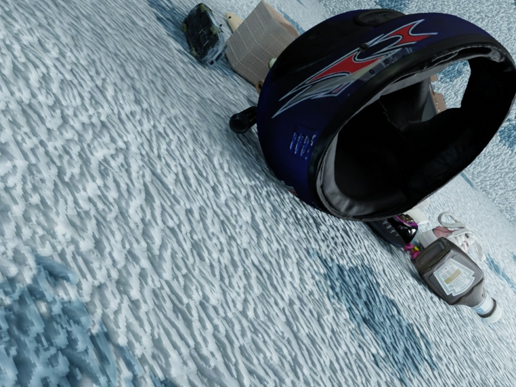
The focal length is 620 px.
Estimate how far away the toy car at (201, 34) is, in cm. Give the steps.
Endpoints: (187, 13), (220, 58)
Physical span ≈ 8.3 cm
Apparent span = sqrt((220 - 187)^2 + (58 - 13)^2) = 56 px
Depth = focal length * physical span / apparent span = 620 * 8.3 / 56 = 91.9 cm
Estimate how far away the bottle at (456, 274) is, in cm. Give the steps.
Endpoints: (425, 247), (498, 319)
Physical span ≈ 16.7 cm
Apparent span = sqrt((498 - 425)^2 + (319 - 247)^2) = 103 px
Depth = focal length * physical span / apparent span = 620 * 16.7 / 103 = 100.5 cm
